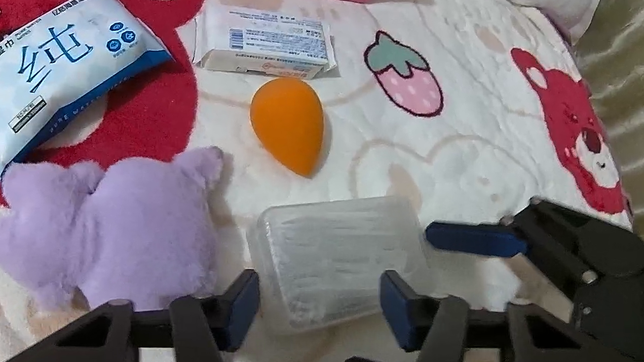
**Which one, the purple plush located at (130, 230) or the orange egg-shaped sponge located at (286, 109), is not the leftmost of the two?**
the orange egg-shaped sponge

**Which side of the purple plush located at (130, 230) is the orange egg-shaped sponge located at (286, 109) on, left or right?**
right

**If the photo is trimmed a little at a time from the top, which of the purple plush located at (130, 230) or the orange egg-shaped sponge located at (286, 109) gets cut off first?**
the orange egg-shaped sponge

